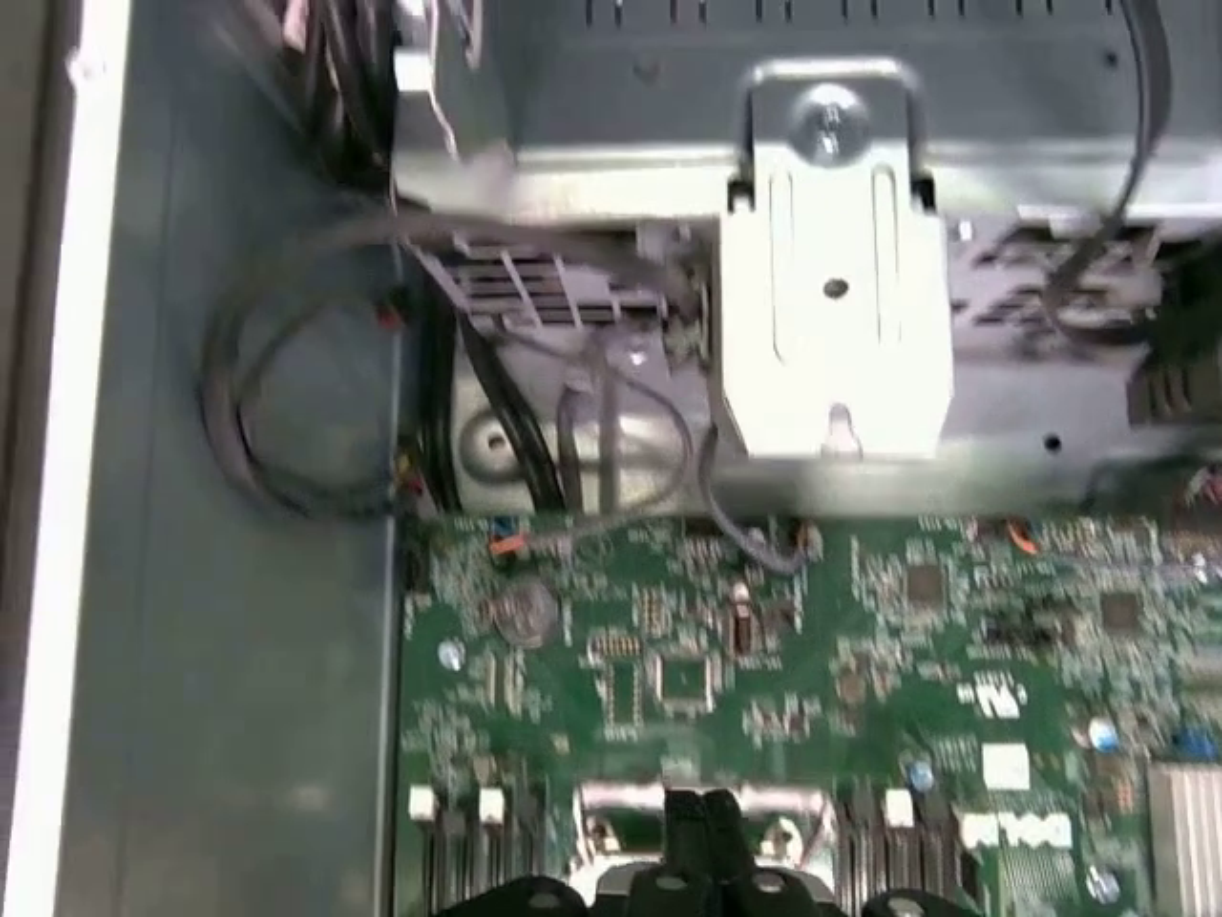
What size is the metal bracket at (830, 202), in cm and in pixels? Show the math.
Actual span ≈ 8.3 cm
Endpoints: (828, 60), (834, 451)
Span in the image = √((834 - 828)² + (451 - 60)²) = 391 px
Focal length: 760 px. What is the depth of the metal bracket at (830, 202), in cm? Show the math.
Distance from the camera = focal length × actual span / span in the image = 760 × 8.3 / 391 = 16.1 cm
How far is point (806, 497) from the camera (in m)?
0.238
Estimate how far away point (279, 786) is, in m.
0.175
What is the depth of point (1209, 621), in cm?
23.2
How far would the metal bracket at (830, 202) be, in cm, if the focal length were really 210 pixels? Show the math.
Distance from the camera = focal length × actual span / span in the image = 210 × 8.3 / 391 = 4.5 cm
